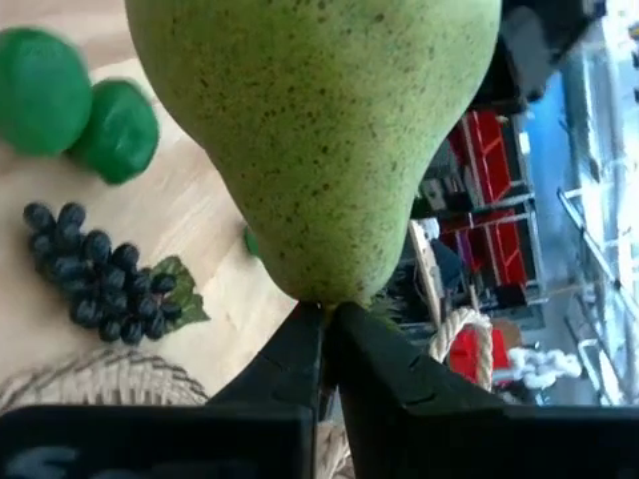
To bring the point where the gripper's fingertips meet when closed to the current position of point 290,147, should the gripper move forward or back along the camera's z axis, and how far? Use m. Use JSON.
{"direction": "back", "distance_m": 0.030}

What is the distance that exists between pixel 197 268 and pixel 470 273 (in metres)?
4.289

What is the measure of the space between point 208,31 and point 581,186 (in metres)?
5.075

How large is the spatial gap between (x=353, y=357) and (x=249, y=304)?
46.8 cm

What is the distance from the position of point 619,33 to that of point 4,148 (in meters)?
4.759

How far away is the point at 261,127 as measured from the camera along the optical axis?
0.078 metres

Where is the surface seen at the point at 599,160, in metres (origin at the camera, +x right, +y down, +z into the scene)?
(2.559, -0.727, 4.169)

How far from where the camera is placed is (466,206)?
321 mm

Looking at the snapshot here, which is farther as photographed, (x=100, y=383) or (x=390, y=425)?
(x=100, y=383)

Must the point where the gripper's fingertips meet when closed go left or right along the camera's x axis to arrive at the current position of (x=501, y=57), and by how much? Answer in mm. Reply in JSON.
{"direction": "right", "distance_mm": 106}

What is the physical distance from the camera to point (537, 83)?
0.271 metres

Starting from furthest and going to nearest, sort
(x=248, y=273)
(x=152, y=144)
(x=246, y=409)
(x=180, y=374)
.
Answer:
(x=248, y=273)
(x=180, y=374)
(x=152, y=144)
(x=246, y=409)

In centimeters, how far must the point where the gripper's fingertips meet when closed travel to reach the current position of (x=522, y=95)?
22.3

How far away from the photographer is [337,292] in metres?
0.098

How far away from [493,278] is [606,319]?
1.313 meters

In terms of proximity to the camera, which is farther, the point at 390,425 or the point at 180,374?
the point at 180,374

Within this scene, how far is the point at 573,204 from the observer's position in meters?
4.485

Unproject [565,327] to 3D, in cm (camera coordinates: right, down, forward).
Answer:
(269.8, 98.1, 497.7)

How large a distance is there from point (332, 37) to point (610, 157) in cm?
488.7

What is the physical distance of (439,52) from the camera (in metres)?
0.078

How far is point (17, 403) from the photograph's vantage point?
242mm

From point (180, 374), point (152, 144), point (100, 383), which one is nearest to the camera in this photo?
point (100, 383)

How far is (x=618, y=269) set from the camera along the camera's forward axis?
4.430m

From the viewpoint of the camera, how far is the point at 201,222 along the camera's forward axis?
0.473 m

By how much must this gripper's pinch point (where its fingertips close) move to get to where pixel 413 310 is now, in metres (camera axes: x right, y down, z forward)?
(0.712, 0.531, 3.281)

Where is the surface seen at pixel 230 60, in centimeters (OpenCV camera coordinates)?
(-1.6, -3.1, 7.4)

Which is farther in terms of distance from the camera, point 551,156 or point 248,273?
point 551,156
